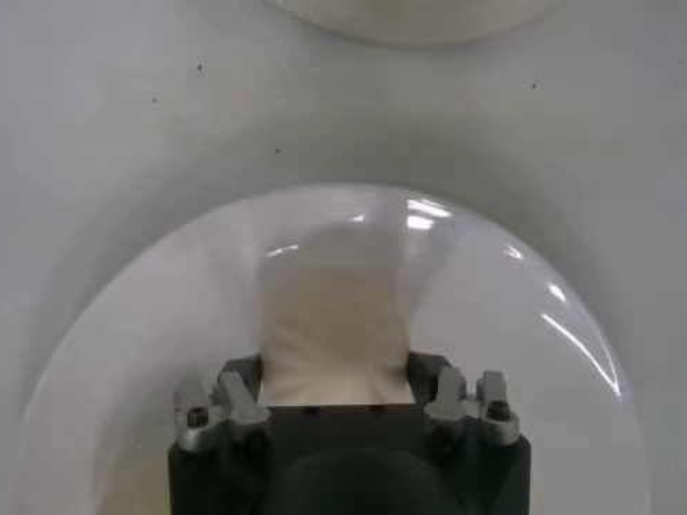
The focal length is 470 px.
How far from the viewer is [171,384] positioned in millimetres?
231

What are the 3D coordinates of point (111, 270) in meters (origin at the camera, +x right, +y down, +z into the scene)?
(-0.123, 0.007, 0.240)

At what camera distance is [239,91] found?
25.5 cm

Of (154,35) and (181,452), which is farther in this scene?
(154,35)

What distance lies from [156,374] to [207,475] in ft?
0.357

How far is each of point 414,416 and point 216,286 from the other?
0.393 ft

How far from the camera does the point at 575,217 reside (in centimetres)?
27.7

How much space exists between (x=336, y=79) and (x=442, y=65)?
63 millimetres

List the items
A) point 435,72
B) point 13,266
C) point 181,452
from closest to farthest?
point 181,452 < point 13,266 < point 435,72

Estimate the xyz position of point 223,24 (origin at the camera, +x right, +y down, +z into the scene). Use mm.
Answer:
(-67, -129, 256)

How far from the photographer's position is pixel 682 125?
0.948 ft

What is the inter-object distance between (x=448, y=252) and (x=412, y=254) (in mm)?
19

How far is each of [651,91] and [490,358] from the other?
0.628 ft

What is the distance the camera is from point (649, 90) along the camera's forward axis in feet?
0.943

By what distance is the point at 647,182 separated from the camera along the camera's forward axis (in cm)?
28.4

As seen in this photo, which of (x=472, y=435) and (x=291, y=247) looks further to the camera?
(x=291, y=247)

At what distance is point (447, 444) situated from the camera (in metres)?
0.150

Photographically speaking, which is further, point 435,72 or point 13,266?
point 435,72

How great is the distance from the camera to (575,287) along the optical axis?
27.4 cm

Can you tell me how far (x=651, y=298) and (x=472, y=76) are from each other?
169 mm

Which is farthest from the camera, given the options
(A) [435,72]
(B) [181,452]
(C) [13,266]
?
(A) [435,72]

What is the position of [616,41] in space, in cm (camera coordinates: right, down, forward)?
(16.5, -13.1, 28.6)

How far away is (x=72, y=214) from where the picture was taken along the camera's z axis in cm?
23.9
